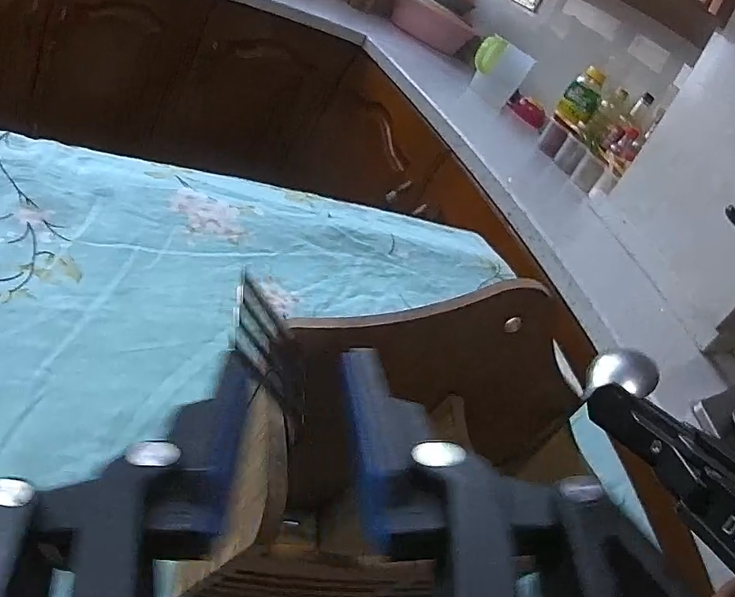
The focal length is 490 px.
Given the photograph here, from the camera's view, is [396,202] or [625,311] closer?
[625,311]

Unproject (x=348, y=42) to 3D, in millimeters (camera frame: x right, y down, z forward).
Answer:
(-31, -597, 1031)

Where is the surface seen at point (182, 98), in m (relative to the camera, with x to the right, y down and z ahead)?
(-0.422, -0.462, 1.000)

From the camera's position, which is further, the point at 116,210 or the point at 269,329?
the point at 116,210

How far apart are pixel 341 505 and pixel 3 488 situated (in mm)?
178

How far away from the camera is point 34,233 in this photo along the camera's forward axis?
274 mm

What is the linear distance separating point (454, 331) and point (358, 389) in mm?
59

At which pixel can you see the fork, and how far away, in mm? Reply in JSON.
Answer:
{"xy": [265, 334], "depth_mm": 135}

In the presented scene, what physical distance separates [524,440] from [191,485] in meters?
0.17

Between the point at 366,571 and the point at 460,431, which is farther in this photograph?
the point at 460,431

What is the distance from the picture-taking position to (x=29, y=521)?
0.06 metres

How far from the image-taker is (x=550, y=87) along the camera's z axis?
1.23 meters

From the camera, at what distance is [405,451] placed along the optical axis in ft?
0.29

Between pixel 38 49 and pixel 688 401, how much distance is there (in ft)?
4.32

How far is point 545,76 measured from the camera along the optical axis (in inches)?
48.99

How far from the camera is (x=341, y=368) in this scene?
16.0cm

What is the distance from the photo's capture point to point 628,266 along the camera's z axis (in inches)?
29.00

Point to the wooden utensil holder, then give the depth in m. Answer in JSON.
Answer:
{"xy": [419, 354], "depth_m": 0.162}

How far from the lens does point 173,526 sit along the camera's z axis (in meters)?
0.07

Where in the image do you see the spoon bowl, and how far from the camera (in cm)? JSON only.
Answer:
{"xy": [624, 371], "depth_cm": 19.9}
